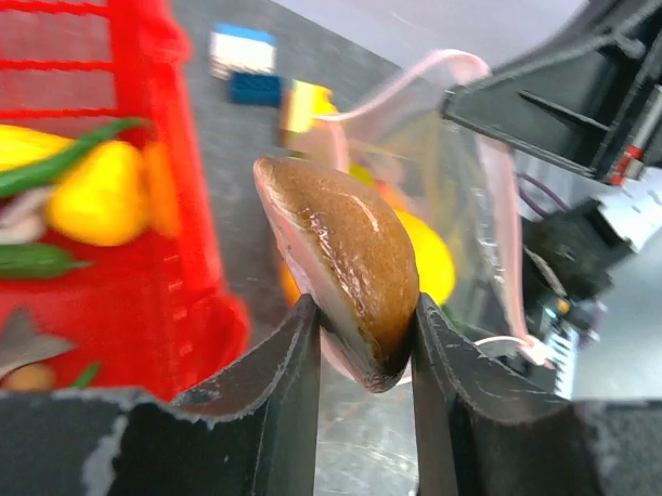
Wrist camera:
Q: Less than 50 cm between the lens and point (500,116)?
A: Yes.
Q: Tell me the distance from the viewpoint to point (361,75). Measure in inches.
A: 24.9 in.
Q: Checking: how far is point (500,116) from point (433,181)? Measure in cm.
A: 6.2 cm.
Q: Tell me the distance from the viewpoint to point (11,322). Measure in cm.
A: 38.6 cm.
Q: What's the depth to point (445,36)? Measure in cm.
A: 63.9 cm.
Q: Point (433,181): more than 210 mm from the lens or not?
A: Yes.
